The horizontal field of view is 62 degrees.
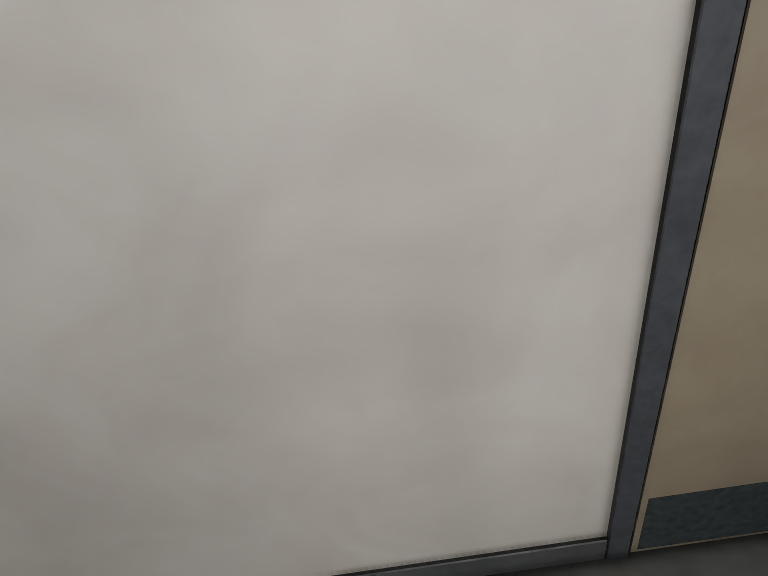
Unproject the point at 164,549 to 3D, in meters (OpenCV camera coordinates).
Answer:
(-0.444, 0.529, 1.283)

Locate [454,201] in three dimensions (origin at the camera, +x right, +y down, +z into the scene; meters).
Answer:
(0.092, -0.113, 0.827)

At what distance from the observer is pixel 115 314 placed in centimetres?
89.9

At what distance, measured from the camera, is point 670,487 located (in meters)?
1.270

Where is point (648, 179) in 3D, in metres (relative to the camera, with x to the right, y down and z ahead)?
(0.346, -0.142, 0.830)

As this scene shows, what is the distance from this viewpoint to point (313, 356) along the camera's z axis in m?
0.981

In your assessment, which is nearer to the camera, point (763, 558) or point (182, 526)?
point (182, 526)

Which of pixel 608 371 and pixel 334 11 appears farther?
pixel 608 371

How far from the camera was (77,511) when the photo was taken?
1180 millimetres

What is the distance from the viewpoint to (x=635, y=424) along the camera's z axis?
112.7 cm

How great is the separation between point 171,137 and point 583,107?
19.28 inches

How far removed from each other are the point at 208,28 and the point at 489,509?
1.030 m

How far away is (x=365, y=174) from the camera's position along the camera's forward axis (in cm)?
79.2

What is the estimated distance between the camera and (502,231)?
863 millimetres

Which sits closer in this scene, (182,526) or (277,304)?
(277,304)

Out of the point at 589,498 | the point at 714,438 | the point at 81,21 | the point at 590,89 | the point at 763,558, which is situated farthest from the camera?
the point at 763,558

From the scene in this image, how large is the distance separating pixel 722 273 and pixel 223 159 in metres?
0.720

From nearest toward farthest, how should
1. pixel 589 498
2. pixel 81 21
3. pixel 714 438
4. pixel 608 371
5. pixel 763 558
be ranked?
1. pixel 81 21
2. pixel 608 371
3. pixel 714 438
4. pixel 589 498
5. pixel 763 558

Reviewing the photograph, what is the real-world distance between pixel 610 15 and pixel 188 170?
516 mm

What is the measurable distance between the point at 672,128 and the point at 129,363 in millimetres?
824

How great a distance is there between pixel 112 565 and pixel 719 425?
1222mm

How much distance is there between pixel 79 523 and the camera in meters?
1.204

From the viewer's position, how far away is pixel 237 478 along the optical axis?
115.6cm
